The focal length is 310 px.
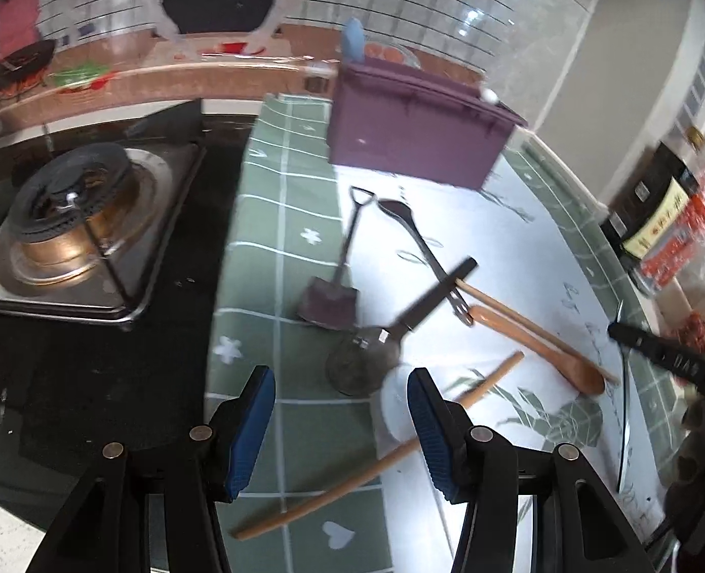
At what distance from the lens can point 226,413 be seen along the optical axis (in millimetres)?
82

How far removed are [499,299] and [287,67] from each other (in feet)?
1.257

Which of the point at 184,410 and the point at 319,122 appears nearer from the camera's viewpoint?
the point at 184,410

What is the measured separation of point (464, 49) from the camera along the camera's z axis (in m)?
0.340

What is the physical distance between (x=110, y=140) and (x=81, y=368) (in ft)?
0.901

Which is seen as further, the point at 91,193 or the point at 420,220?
the point at 420,220

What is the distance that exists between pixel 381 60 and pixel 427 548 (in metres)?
0.404

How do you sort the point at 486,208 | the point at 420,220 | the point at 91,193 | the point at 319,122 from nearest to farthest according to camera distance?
the point at 91,193
the point at 420,220
the point at 486,208
the point at 319,122

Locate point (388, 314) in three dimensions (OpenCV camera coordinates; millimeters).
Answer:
(23, 18, 198)

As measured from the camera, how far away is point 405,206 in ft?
0.898

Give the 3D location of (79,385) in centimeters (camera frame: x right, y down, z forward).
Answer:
(-14.5, 5.3, 11.2)

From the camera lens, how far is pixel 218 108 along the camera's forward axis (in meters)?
0.329

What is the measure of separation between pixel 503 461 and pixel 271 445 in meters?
0.106

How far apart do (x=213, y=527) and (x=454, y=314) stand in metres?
0.197

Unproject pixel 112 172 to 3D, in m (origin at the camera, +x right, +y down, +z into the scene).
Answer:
(-0.177, -0.086, 0.169)

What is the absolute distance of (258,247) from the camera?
193mm

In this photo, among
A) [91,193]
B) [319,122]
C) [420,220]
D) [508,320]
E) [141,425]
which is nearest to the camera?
[141,425]

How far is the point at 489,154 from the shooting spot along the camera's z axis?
29.2 cm

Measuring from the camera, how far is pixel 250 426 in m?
0.082

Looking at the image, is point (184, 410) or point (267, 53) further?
point (267, 53)

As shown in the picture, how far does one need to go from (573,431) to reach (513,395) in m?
0.069

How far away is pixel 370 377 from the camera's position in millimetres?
167

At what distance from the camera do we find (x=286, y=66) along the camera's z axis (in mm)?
339
